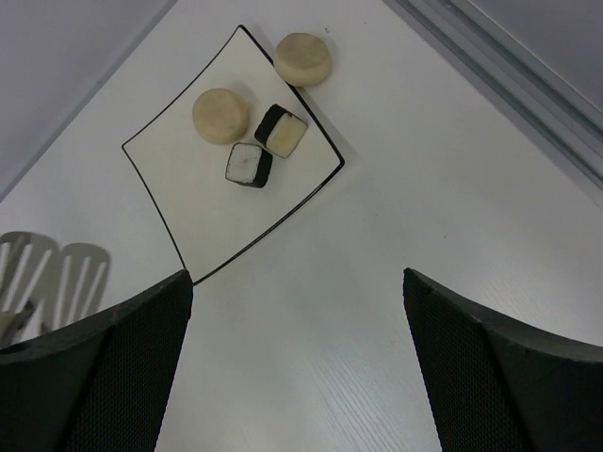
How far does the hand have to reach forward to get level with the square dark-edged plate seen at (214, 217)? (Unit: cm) Estimated 20 centimetres.
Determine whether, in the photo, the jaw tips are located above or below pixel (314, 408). The jaw tips appear above pixel (314, 408) in the photo.
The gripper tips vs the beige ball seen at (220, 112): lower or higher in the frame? In the frame, the gripper tips appear lower than the beige ball seen at (220, 112).
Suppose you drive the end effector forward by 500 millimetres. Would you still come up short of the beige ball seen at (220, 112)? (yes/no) no
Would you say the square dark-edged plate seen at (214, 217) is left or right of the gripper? Left, as far as I can tell.
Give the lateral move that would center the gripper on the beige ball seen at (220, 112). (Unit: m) Just about 0.08 metres to the left.
